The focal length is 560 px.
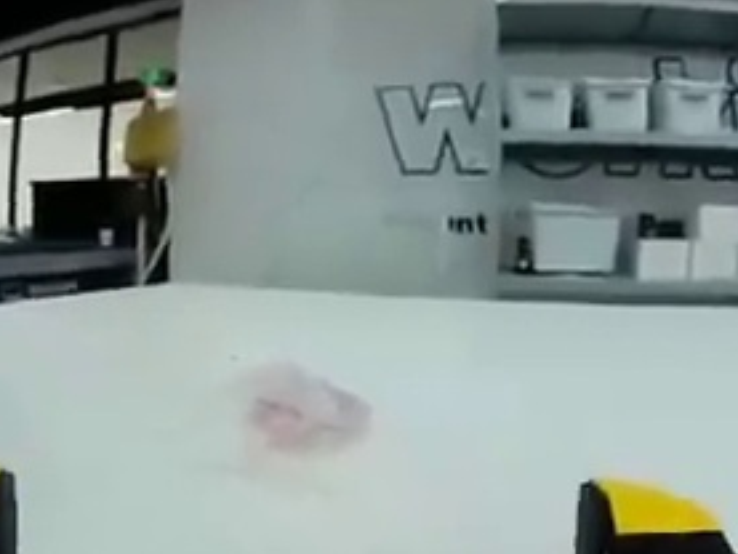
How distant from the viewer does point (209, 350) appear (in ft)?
1.904

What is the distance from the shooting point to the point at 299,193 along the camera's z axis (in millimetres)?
2832

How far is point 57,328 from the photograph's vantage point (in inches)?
24.32

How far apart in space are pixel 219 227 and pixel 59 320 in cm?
227.3

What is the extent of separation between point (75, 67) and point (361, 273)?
2857 mm

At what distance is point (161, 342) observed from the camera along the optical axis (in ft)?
1.971

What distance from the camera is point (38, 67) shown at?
379.8 centimetres

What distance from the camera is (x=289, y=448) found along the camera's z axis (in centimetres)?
33.2

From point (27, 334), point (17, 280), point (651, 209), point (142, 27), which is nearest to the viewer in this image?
point (27, 334)

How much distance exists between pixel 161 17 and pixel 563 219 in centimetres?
308.4

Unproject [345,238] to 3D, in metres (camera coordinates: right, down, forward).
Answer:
(-0.120, -0.196, 2.868)

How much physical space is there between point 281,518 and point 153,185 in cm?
268.0

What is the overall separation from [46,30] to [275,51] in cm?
241.1

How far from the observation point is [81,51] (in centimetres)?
370.8

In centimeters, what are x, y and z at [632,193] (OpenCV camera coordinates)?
(132.6, -38.5, 257.6)

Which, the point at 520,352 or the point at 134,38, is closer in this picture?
the point at 520,352

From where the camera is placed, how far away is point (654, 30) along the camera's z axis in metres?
2.248

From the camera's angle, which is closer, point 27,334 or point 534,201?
point 27,334

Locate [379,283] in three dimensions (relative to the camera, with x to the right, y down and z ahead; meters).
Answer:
(0.055, 0.035, 2.852)

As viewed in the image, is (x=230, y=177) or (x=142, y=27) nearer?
(x=230, y=177)

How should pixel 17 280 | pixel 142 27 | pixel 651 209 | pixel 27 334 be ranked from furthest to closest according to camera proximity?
1. pixel 142 27
2. pixel 651 209
3. pixel 17 280
4. pixel 27 334

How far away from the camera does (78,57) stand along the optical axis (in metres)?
3.716

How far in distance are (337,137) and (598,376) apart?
2.505 metres
